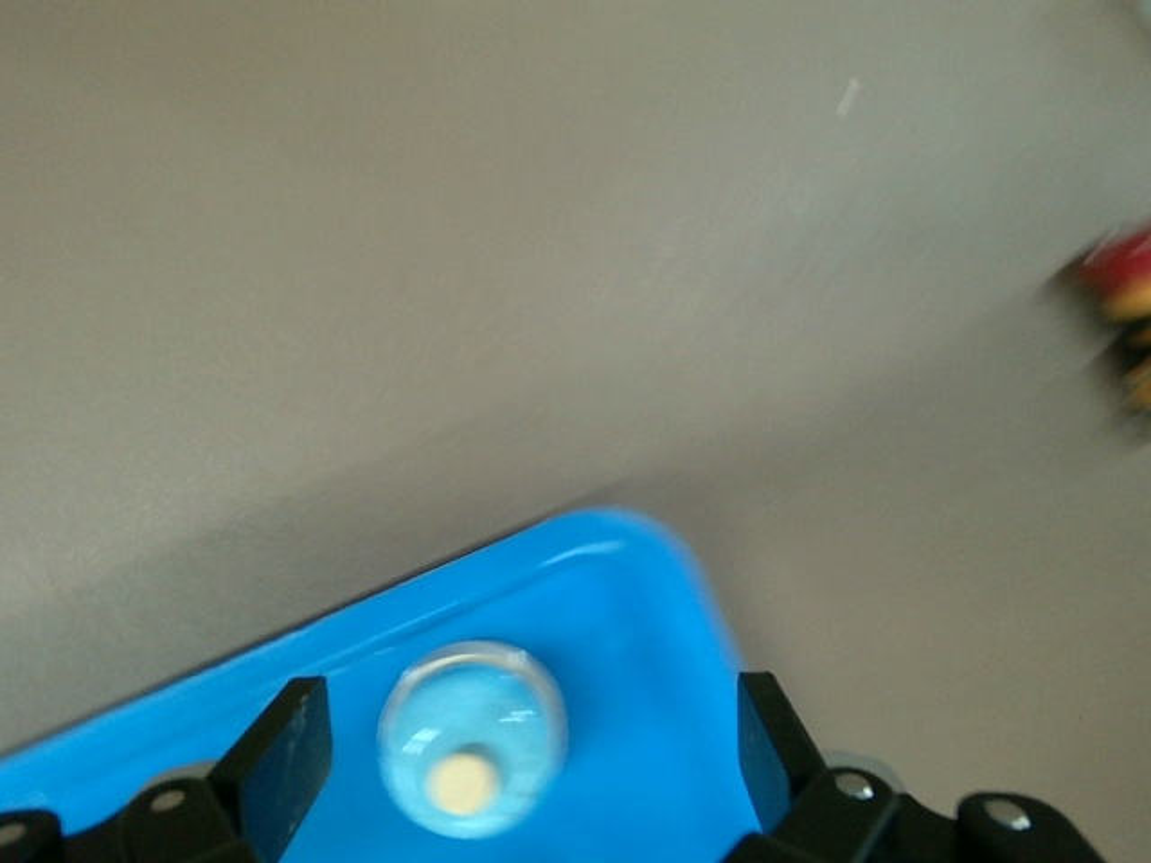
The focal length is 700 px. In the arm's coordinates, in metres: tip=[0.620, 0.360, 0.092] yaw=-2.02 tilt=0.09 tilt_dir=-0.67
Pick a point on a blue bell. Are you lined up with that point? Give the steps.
Blue bell: pixel (472, 738)
Spot straight below the gripper: (543, 584)
Error right in the image ≈ -0.023 m
Error up in the image ≈ -0.043 m
Image right, in the arm's axes = (cos(yaw), sin(yaw)) = (cos(-2.02), sin(-2.02)) = (-0.434, -0.901)
Image up, in the arm's axes = (-sin(yaw), cos(yaw)) = (0.901, -0.434)
Move = error right * image right + error up * image up = -0.023 * (-0.434, -0.901) + (-0.043) * (0.901, -0.434) = (-0.029, 0.039) m
Target = tip + move = (0.620, 0.360) + (-0.029, 0.039) = (0.591, 0.399) m
Distance to move = sqrt((-0.029)^2 + 0.039^2) = 0.049 m
Lined up (within 0.02 m)? 0.049 >= 0.02, so no
